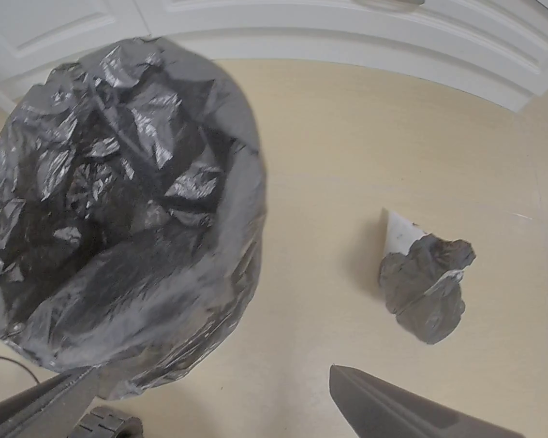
What distance is the spot at pixel x=242, y=119 from the camera at? [m] Tell me briefly. Answer: Its depth is about 0.132 metres.
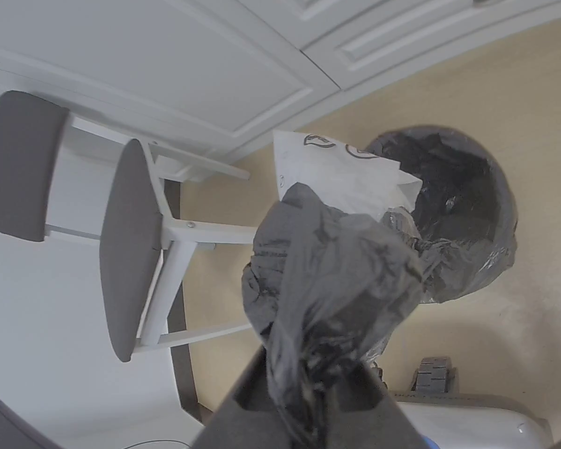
What distance is the spot at pixel x=203, y=90 from the camera at? [m] Tell me briefly. Answer: Its depth is about 0.499 metres.
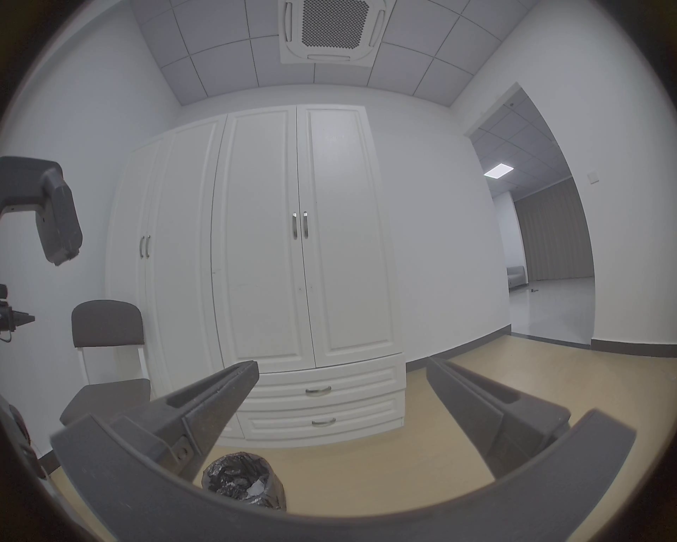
What distance is the spot at pixel x=371, y=112 from the camera at? [m] Tell me briefly. Answer: Its depth is about 1.442 metres.
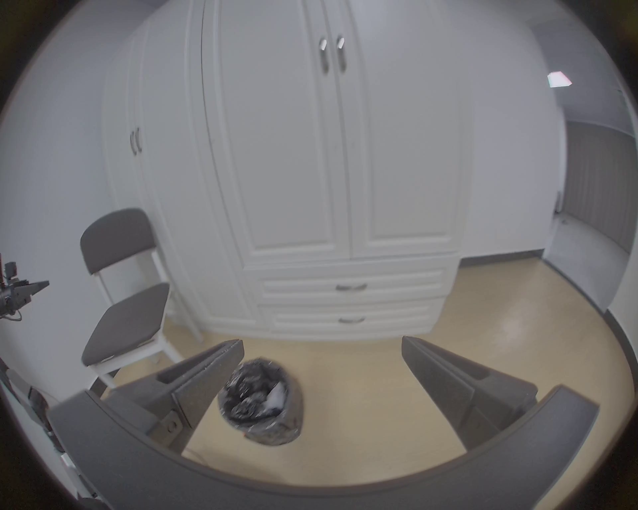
What distance is the spot at pixel x=185, y=270 from the camera at? [m] Tell me briefly. Answer: Its depth is about 0.677 metres.
